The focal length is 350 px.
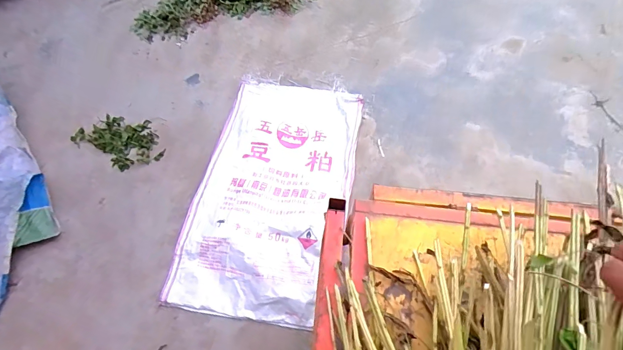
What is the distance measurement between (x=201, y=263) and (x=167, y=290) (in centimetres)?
14.3

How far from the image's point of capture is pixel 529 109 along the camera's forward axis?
164.8 centimetres

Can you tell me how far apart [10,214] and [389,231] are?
1.367 m

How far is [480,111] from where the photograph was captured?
175.9 centimetres

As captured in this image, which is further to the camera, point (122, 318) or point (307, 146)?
point (307, 146)

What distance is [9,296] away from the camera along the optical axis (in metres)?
1.278

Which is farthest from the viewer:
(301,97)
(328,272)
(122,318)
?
(301,97)

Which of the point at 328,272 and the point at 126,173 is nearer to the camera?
the point at 328,272

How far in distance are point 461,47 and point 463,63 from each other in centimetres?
9.0

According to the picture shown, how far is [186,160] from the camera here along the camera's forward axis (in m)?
1.597

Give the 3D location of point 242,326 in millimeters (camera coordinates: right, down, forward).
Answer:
(-234, 515, 1200)

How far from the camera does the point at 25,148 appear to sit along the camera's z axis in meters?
1.562

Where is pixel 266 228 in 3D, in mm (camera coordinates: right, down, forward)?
(-171, 205, 1366)

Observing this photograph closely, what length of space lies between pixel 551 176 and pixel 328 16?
1.347m

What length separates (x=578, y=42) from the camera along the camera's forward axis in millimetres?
1621

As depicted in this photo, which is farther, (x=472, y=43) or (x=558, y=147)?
(x=472, y=43)

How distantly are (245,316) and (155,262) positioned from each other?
401 millimetres

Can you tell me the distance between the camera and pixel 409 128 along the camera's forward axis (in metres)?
1.583

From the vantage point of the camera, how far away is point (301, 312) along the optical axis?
121.2 cm

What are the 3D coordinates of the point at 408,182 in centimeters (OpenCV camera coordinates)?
(39.8, 3.2, 145.8)

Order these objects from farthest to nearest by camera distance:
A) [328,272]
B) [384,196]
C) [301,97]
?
[301,97]
[384,196]
[328,272]

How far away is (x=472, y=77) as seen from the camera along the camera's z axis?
5.632ft

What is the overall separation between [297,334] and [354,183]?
1.986 feet
